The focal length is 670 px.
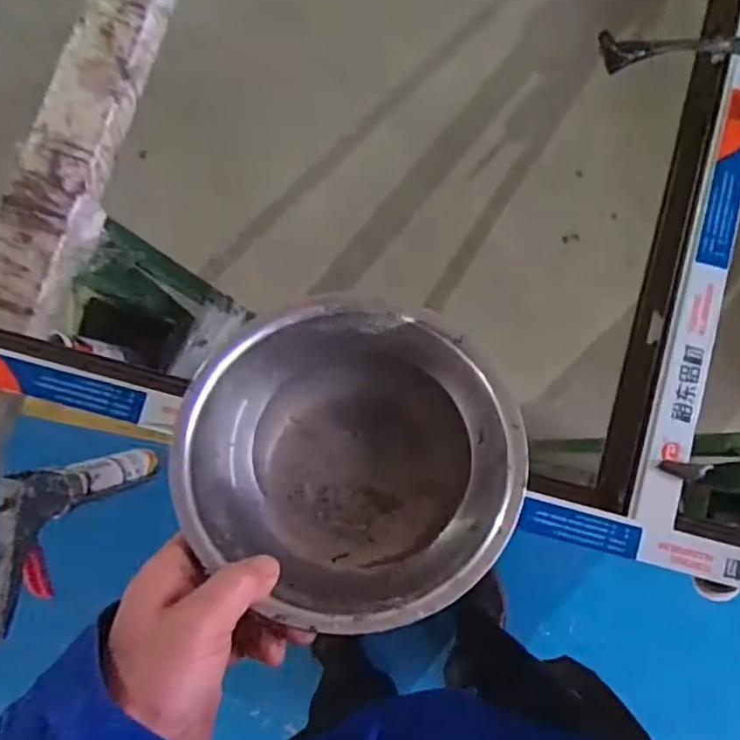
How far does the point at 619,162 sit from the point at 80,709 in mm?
1432

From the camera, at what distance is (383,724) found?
0.393 m

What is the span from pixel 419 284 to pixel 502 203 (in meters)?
0.251

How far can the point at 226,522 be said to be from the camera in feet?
1.307

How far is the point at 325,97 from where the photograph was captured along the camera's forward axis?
208.8 centimetres

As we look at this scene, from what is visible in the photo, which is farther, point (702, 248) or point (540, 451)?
point (540, 451)

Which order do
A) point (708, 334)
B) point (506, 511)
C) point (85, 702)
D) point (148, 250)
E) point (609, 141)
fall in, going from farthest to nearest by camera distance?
point (609, 141) → point (148, 250) → point (708, 334) → point (506, 511) → point (85, 702)

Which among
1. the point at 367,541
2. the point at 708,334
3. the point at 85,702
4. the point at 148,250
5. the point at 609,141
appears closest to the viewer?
the point at 85,702

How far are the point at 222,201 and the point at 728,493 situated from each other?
1.222 meters

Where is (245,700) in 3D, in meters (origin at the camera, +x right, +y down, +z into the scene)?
(-0.236, 0.634, 1.280)

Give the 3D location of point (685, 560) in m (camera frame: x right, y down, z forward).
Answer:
(0.235, 0.142, 0.470)

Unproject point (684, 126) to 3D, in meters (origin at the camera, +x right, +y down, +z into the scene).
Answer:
(0.288, -0.222, 0.607)

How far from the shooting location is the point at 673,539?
18.59 inches

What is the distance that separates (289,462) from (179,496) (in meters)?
0.088

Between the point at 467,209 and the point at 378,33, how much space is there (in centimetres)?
92.5

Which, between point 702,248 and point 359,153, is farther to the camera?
point 359,153

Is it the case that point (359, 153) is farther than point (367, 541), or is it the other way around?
point (359, 153)

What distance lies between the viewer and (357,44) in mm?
2084

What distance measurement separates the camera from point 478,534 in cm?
39.7

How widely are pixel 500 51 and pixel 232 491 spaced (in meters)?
1.572

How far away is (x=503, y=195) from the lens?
1.451 metres

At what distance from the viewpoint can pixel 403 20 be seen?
6.882ft

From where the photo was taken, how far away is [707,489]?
2.399 feet
